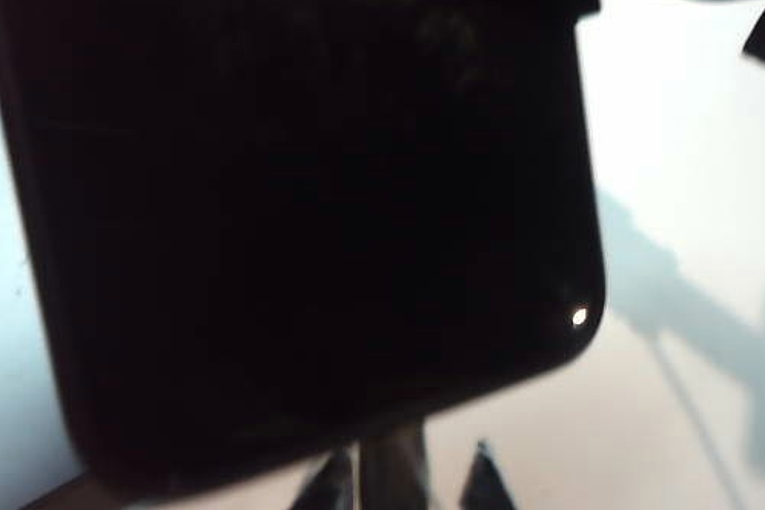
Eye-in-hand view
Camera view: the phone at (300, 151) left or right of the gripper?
left
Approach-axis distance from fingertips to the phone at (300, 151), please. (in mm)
17
